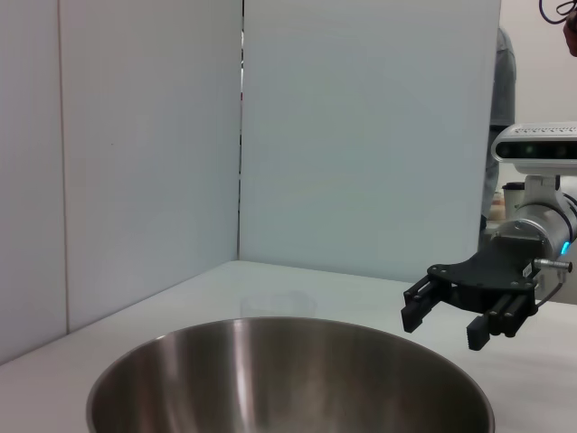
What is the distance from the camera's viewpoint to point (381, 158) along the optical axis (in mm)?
846

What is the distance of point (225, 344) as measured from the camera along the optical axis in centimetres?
39.9

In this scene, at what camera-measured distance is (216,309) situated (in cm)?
70.0

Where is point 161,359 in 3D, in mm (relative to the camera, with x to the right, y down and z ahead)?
(-84, 95, 365)

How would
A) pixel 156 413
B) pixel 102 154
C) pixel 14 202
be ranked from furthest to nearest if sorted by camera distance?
1. pixel 102 154
2. pixel 14 202
3. pixel 156 413

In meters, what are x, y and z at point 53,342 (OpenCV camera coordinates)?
(-0.248, 0.133, 0.584)

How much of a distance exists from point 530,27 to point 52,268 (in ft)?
6.463

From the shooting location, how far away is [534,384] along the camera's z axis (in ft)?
1.709

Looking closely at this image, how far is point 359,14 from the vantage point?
0.821 m

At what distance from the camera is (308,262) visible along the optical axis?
3.008 feet

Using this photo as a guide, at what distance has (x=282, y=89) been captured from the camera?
88.8 cm

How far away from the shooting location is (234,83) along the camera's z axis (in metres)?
0.892

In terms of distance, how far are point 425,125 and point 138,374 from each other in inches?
23.62

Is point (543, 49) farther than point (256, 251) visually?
Yes

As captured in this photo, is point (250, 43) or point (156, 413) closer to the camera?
point (156, 413)

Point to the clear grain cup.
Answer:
(277,305)

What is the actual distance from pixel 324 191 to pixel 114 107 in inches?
14.57

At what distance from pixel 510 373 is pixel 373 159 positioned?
15.76 inches
